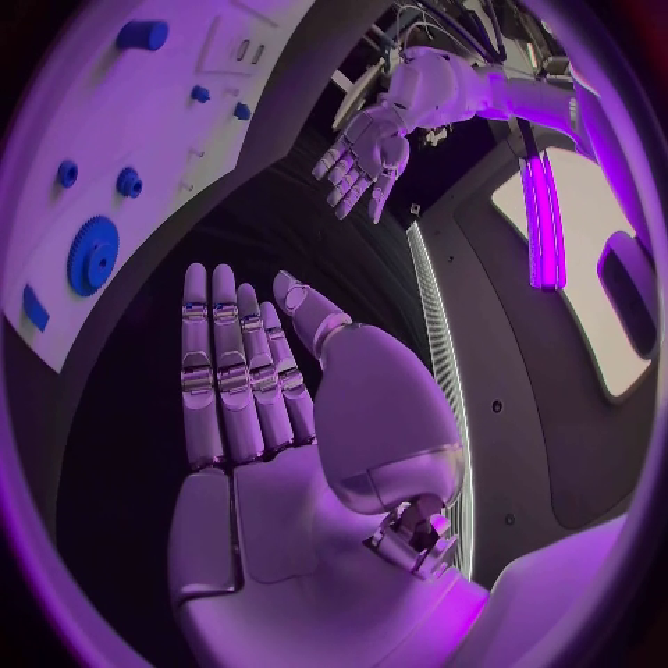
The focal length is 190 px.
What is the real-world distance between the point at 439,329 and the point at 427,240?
1146mm

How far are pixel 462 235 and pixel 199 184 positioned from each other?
237.0cm

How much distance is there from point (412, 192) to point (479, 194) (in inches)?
37.20

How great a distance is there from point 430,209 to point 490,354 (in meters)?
2.014

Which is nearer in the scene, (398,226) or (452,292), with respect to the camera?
(452,292)

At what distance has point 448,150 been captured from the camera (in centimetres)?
183.8

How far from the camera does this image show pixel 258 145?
0.337m

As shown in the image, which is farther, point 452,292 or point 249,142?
point 452,292

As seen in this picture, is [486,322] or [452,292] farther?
[452,292]

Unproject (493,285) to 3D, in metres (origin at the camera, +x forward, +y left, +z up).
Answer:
(1.249, -1.437, 0.337)

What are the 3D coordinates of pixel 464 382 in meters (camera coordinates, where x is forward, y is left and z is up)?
(1.243, -1.069, -0.305)

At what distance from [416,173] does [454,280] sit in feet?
4.779

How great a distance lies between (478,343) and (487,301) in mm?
324

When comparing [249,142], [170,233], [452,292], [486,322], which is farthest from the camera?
[452,292]

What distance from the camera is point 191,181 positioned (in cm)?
19.4

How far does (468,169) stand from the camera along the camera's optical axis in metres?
1.914

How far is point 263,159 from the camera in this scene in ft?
1.407

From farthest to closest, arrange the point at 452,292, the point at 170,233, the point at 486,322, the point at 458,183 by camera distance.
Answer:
the point at 458,183 > the point at 452,292 > the point at 486,322 > the point at 170,233

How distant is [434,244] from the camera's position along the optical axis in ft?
6.661

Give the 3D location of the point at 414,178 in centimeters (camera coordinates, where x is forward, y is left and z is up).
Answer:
(215.2, -120.2, 175.9)

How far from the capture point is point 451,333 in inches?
58.34

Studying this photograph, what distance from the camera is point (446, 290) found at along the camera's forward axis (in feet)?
5.524

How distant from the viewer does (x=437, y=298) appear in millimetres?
1748
